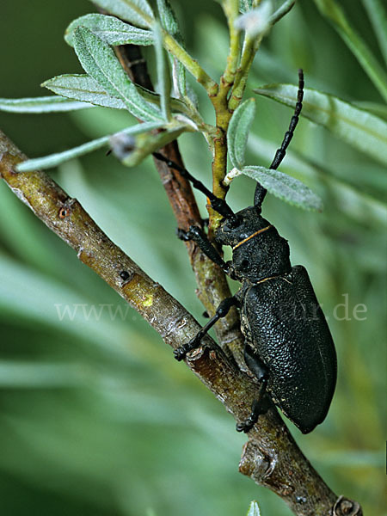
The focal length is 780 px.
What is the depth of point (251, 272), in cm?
8.4
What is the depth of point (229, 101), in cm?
5.9
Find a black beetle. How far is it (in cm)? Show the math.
Pixel: (271, 307)
Edge pixels: (299, 72), (304, 431)
Apparent size = √((304 − 299)² + (431 − 72)²) = 359 px
Real size ≈ 3.7 cm
Depth = focal length × real size / apparent size = 780 × 3.7 / 359 = 8.0 cm
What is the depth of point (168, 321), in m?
0.063
